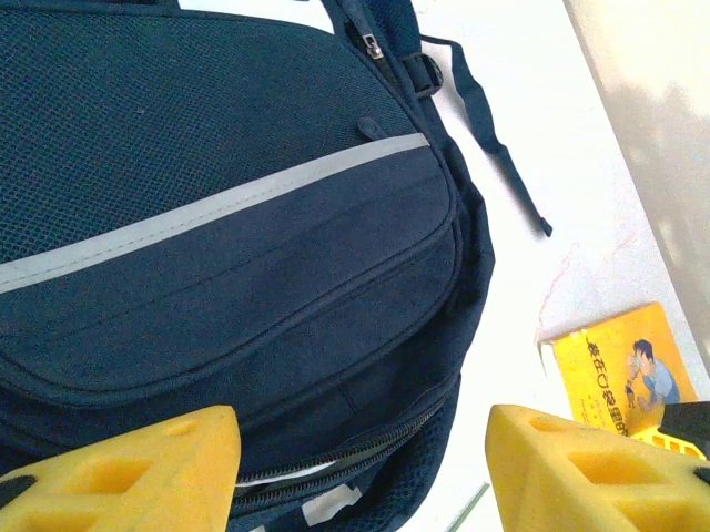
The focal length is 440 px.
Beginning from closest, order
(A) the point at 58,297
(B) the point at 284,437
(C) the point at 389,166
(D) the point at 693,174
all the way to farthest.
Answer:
1. (A) the point at 58,297
2. (B) the point at 284,437
3. (C) the point at 389,166
4. (D) the point at 693,174

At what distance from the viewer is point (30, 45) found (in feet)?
0.52

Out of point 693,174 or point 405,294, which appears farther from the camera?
point 693,174

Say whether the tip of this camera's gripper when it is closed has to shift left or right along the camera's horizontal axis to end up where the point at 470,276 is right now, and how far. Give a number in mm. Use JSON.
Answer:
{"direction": "right", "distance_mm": 64}

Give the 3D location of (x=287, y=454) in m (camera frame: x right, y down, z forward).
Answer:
(-0.027, 0.076, 0.173)

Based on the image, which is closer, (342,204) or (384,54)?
(342,204)

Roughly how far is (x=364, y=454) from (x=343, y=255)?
85mm

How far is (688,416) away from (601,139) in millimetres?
331

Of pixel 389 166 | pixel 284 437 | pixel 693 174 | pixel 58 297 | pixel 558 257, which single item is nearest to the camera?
pixel 58 297

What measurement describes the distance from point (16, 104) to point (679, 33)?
671 mm

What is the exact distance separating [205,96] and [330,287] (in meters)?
0.10

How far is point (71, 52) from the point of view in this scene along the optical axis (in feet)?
0.54

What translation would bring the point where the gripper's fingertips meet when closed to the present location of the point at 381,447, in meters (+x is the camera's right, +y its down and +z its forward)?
(0.008, 0.037, 0.078)

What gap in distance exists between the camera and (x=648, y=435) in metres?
0.36

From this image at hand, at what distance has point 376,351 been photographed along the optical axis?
0.653 ft

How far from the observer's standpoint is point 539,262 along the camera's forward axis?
0.40 meters

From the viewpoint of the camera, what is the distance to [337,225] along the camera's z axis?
0.20 metres

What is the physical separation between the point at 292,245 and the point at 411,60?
0.20m

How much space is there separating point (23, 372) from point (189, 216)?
72 millimetres

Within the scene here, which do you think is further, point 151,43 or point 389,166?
point 389,166

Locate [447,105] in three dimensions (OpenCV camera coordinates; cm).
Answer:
(8.1, -14.0, 38.3)

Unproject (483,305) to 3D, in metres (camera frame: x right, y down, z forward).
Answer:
(0.069, 0.022, 0.237)

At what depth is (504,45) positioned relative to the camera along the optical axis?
0.46m

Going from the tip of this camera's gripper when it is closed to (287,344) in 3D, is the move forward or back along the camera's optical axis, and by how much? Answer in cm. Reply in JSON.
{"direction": "forward", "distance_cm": 8.6}

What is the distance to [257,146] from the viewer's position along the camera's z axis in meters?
0.20

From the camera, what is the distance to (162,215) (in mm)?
162

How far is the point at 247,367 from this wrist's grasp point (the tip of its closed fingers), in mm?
87
